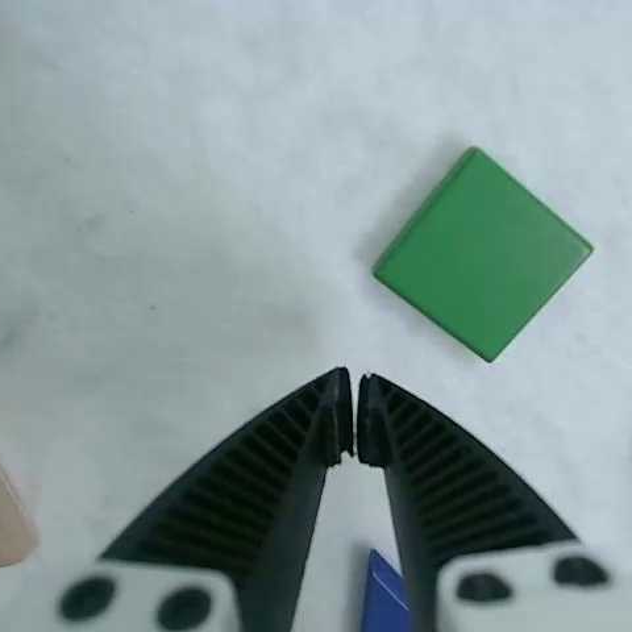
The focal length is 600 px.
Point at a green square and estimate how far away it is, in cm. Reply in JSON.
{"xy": [483, 254], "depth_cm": 13.6}
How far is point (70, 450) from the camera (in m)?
0.161
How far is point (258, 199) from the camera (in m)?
0.142
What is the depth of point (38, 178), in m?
0.141
